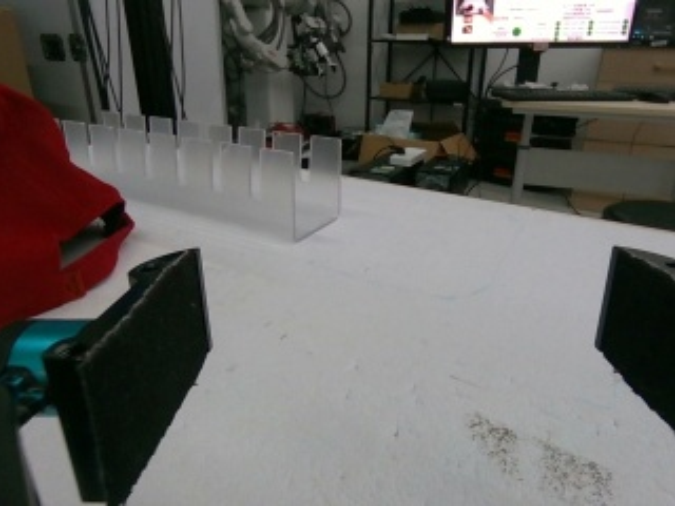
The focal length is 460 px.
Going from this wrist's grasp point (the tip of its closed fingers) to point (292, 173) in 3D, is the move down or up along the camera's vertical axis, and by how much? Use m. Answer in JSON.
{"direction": "up", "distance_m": 0.061}

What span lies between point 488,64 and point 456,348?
316.3cm

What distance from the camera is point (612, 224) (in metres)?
0.380

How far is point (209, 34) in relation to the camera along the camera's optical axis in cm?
234.3

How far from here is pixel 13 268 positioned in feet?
0.766

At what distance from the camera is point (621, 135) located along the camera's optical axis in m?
2.157

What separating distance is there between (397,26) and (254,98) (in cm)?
109.4

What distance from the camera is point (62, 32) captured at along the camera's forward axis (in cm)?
195.0

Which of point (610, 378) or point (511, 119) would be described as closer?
point (610, 378)

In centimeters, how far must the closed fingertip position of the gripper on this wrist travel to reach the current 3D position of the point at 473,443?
9.3

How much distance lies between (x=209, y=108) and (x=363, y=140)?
836mm

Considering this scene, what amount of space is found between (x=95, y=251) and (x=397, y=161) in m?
1.550

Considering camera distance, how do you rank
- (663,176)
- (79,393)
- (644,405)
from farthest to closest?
1. (663,176)
2. (644,405)
3. (79,393)

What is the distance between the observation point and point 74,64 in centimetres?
199.4

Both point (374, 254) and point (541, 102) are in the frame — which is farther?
point (541, 102)

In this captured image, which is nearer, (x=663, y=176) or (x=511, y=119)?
(x=663, y=176)

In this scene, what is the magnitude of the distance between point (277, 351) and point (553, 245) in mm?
230

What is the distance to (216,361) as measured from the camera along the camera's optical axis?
0.212 meters

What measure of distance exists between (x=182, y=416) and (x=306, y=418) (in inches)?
1.92

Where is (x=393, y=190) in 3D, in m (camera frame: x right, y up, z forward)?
(0.057, 0.063, 0.462)

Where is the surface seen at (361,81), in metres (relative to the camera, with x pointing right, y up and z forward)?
(0.173, 1.208, 3.209)

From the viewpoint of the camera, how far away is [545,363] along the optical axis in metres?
0.210

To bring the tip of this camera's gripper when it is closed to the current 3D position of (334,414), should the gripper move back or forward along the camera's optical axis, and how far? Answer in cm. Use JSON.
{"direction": "forward", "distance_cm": 6.9}

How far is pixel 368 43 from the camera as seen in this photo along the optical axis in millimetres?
3055

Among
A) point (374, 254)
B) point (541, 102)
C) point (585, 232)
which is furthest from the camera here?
point (541, 102)

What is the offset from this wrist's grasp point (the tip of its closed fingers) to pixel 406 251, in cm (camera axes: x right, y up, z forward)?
(3.6, 0.7, 21.3)

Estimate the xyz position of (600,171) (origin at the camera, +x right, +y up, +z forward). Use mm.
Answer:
(997, 308, 1695)
